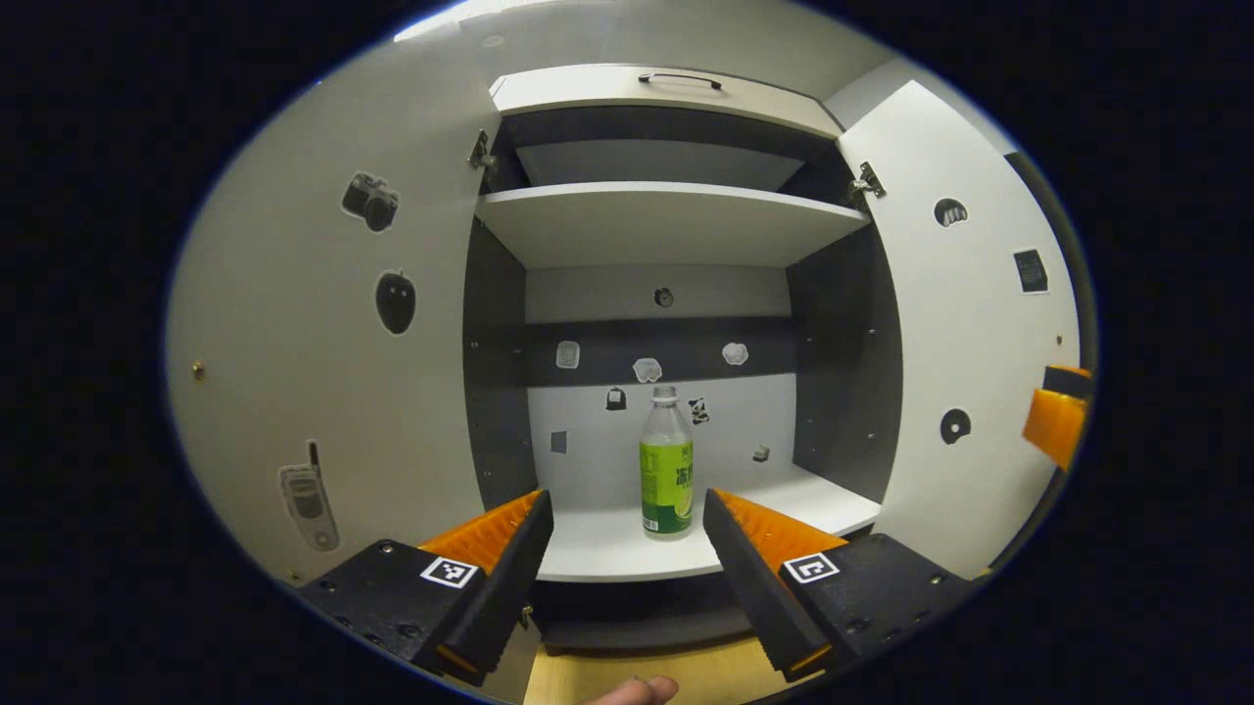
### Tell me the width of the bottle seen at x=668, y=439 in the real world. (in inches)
2.2

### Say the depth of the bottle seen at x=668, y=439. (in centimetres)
31.5

